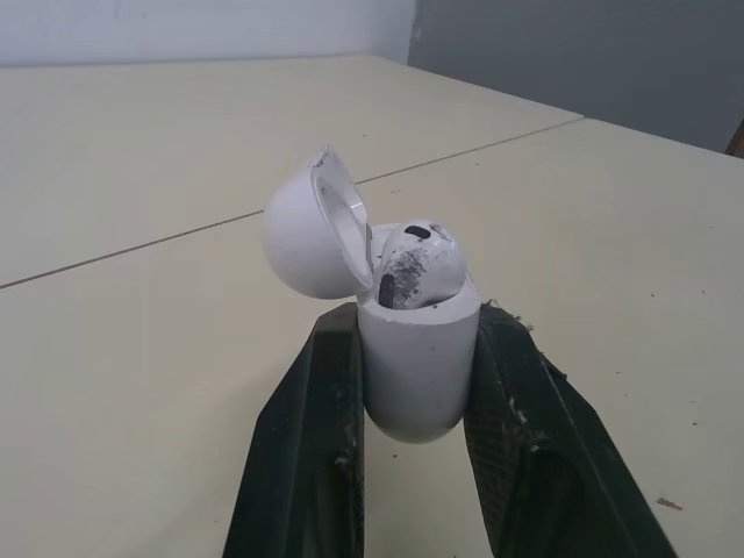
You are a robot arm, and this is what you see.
Prompt: Is the white earbud more than 0.03 m wide, edge to edge?
[A] No [B] Yes
Response: A

Prompt: Can you tell how far the white earbud is from the camera?
[A] 0.181 m [B] 0.070 m [C] 0.113 m
Response: B

Prompt: Give the depth of the lid relative to the camera.
[A] 0.134 m [B] 0.066 m [C] 0.033 m
Response: B

